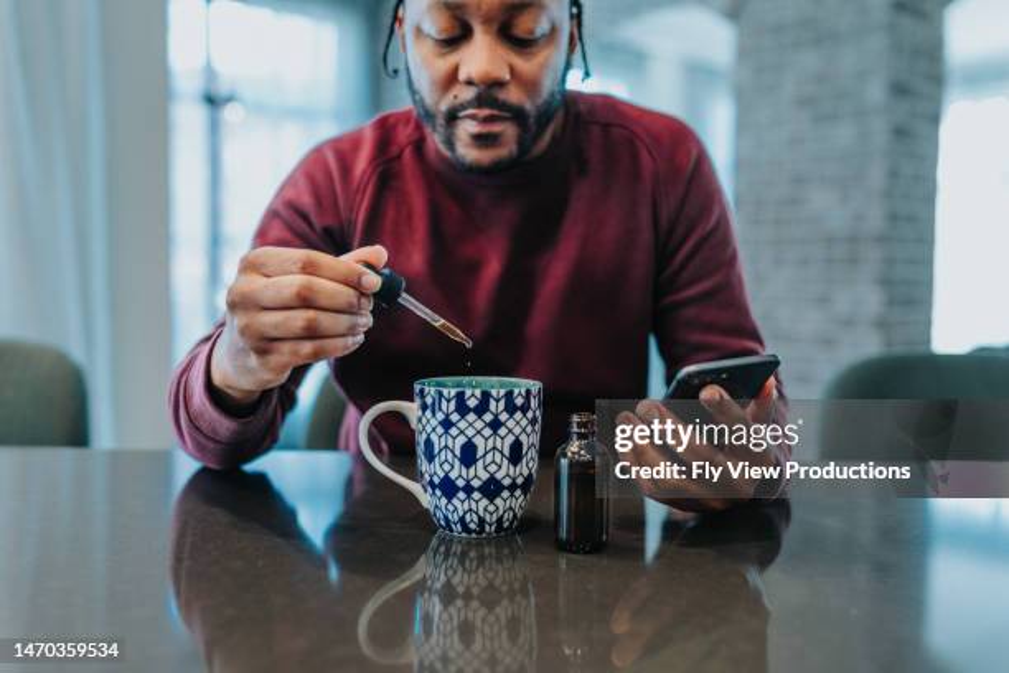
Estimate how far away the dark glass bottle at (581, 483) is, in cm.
61.6
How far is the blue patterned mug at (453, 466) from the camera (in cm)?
62.4
